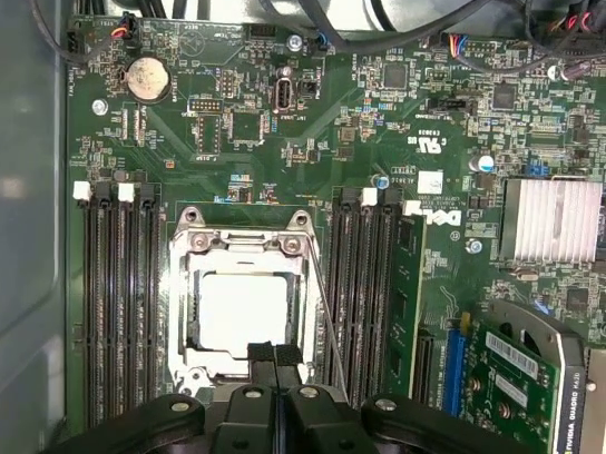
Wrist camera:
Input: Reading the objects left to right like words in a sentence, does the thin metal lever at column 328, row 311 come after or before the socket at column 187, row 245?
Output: after
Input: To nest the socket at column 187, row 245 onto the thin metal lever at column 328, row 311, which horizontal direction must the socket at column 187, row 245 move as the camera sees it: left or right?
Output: right
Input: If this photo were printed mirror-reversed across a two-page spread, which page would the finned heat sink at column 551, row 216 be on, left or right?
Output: left
